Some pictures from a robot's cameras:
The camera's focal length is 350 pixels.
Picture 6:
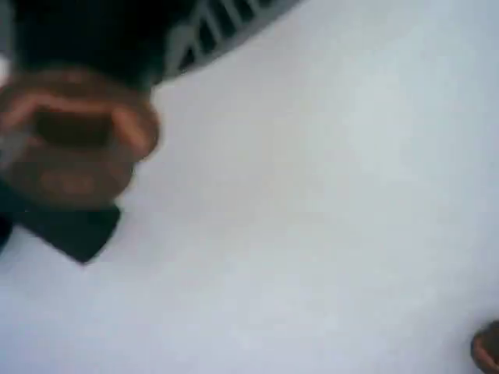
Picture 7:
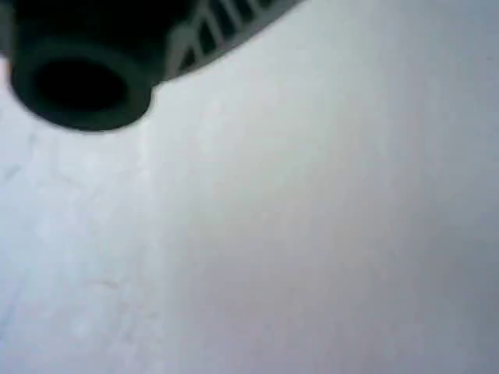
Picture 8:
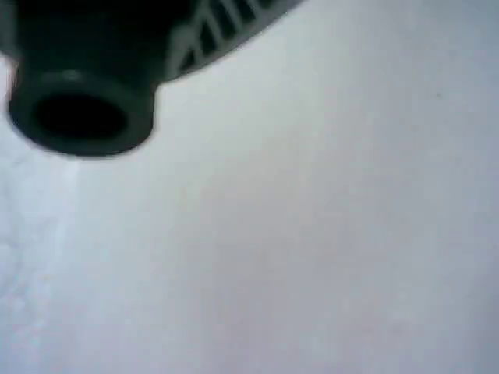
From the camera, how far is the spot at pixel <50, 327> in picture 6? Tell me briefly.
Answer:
Maybe 192 mm.
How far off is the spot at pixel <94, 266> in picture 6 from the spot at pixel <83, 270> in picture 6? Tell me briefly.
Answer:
I get 6 mm.
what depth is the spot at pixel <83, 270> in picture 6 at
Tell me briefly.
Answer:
The spot at pixel <83, 270> in picture 6 sits about 209 mm away.
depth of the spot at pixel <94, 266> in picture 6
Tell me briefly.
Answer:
Somewhere near 210 mm.
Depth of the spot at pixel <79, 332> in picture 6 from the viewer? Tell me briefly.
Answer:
The camera is 191 mm from the spot at pixel <79, 332> in picture 6.
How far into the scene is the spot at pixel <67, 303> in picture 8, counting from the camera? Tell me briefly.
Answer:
Around 240 mm.
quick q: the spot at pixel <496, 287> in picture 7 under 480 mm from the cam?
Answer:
Yep.
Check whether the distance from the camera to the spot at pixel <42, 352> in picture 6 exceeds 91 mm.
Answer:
Yep.
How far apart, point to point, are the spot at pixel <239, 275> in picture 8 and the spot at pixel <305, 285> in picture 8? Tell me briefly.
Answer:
roughly 46 mm
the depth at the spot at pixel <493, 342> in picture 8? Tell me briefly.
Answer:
Somewhere near 238 mm.
